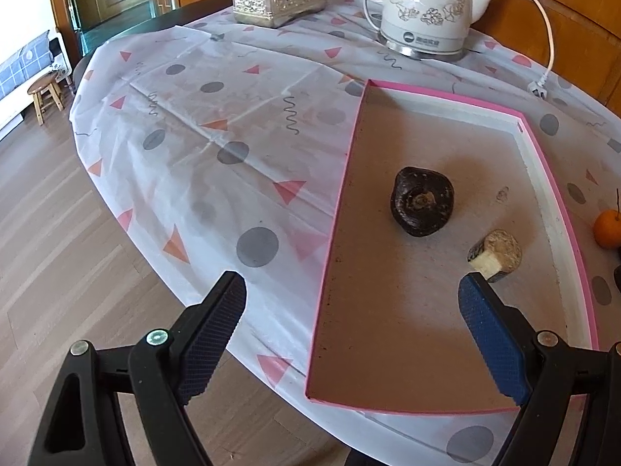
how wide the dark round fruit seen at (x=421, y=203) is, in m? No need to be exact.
0.05m
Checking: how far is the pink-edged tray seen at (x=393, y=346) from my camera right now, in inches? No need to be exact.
6in
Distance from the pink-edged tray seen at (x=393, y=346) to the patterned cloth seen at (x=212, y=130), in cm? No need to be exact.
25cm
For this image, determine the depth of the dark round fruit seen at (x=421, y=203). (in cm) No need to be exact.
21cm
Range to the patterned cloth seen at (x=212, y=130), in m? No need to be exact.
0.28m
